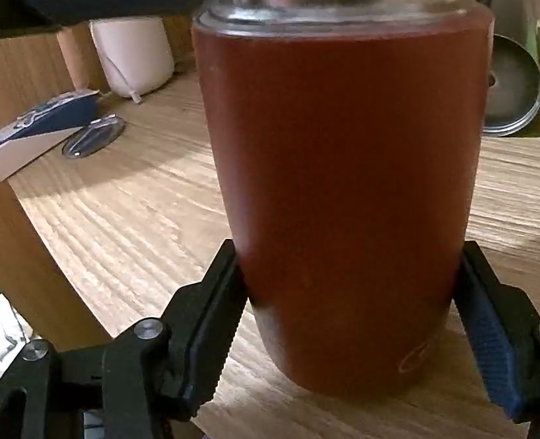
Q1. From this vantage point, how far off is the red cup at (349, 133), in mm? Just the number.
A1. 61

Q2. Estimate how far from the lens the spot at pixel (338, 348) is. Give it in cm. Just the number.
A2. 9.6

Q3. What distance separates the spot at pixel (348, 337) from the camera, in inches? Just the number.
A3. 3.6

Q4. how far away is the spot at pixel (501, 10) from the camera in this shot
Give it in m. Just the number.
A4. 0.210

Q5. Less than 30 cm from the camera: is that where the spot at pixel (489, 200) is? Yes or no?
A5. yes

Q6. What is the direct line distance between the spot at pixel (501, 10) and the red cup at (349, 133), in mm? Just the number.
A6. 237

